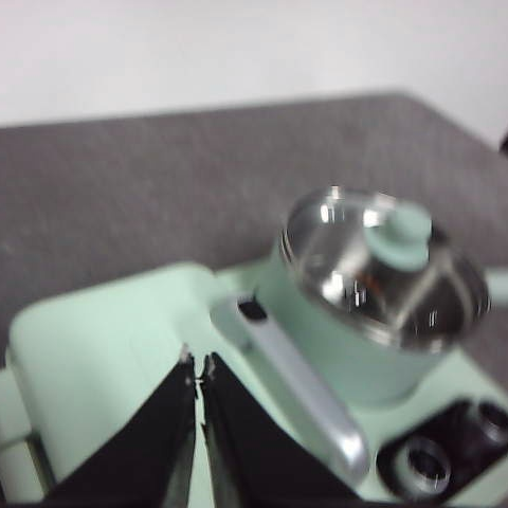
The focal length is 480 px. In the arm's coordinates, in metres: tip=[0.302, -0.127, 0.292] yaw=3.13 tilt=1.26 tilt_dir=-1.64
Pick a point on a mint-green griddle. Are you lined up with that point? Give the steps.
Mint-green griddle: pixel (90, 349)
Where the gripper would land if it went straight down: (204, 370)
Error right in the picture ≈ -0.051 m
Error up in the picture ≈ 0.134 m
Picture right, in the arm's axes = (cos(yaw), sin(yaw)) = (cos(3.13), sin(3.13)) = (-1.000, 0.012)
Picture up, in the arm's axes = (-sin(yaw), cos(yaw)) = (-0.012, -1.000)
Move = error right × picture right + error up × picture up = -0.051 × (-1.000, 0.012) + 0.134 × (-0.012, -1.000) = (0.049, -0.135) m
New position = tip + move = (0.302, -0.127) + (0.049, -0.135) = (0.351, -0.262) m
Distance to move = √(0.049² + (-0.135)²) = 0.144 m
Lined up (within 0.02 m)? 0.144 ≥ 0.02, so no
